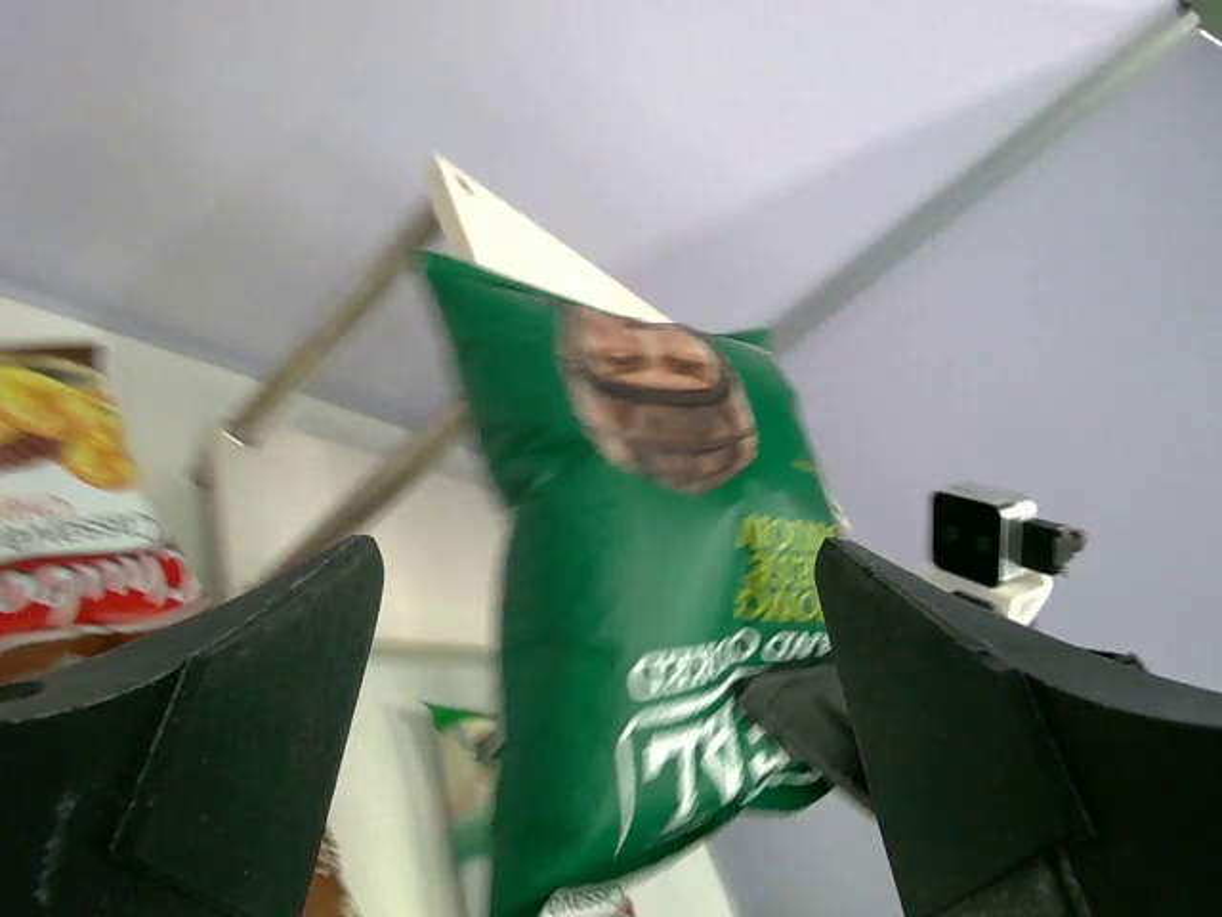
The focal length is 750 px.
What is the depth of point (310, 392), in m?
0.81
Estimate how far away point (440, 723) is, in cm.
62.4
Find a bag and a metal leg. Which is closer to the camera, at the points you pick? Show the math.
Bag: pixel (646, 449), depth ≈ 27.5 cm
Metal leg: pixel (417, 234), depth ≈ 49.6 cm
Comparison: 27.5 < 49.6
Closer to the camera: bag
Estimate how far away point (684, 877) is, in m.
0.80
